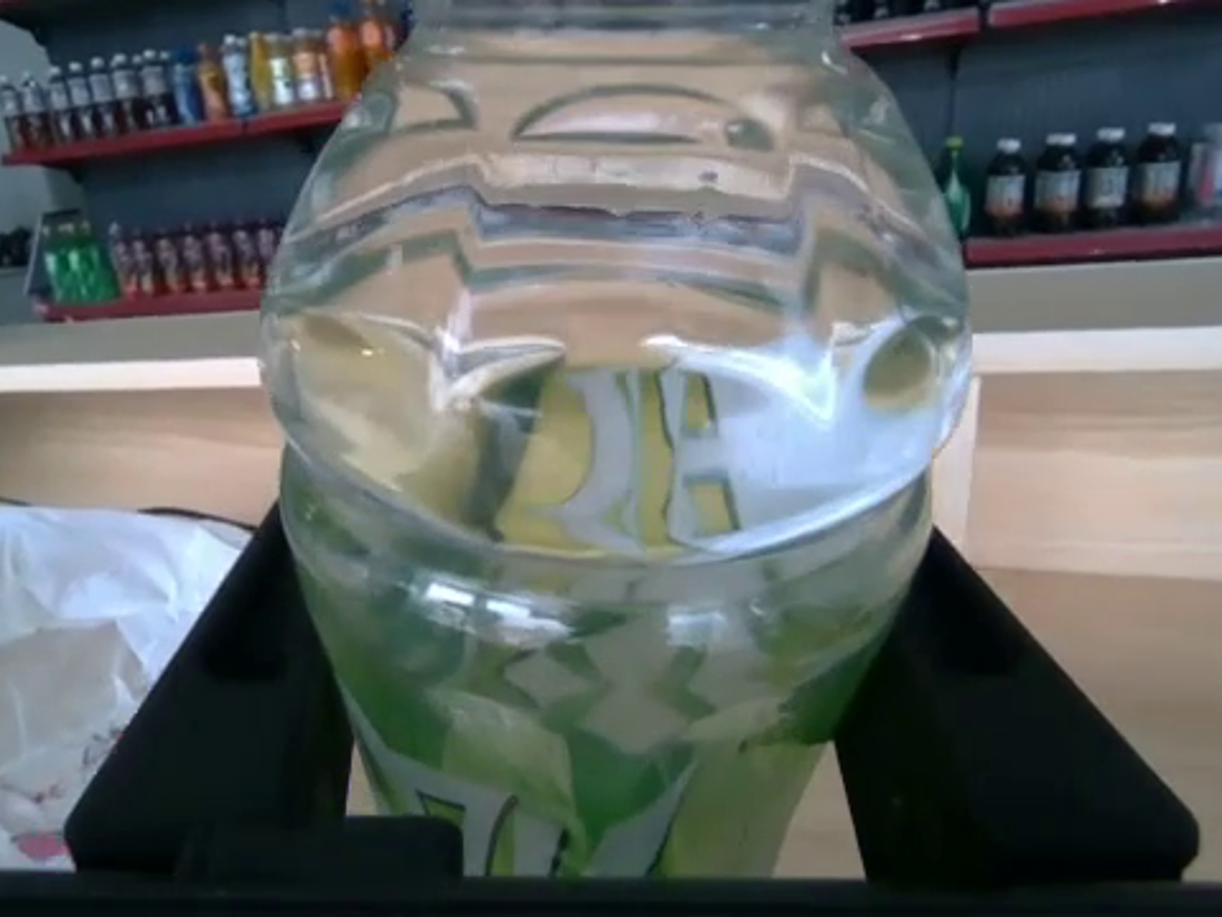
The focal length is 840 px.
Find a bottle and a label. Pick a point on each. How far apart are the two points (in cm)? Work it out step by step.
Bottle: pixel (1111, 156), depth ≈ 147.8 cm
Label: pixel (1060, 182), depth ≈ 149.8 cm
Offset across the image ≈ 8.9 cm
Depth offset = 149.8 - 147.8 = 2.0 cm
Distance = sqrt(offset across the image^2 + depth offset^2) = sqrt(8.9^2 + 2.0^2) = 9.1 cm
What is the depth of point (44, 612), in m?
0.503
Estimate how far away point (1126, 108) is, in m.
1.540
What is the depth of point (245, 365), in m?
0.505
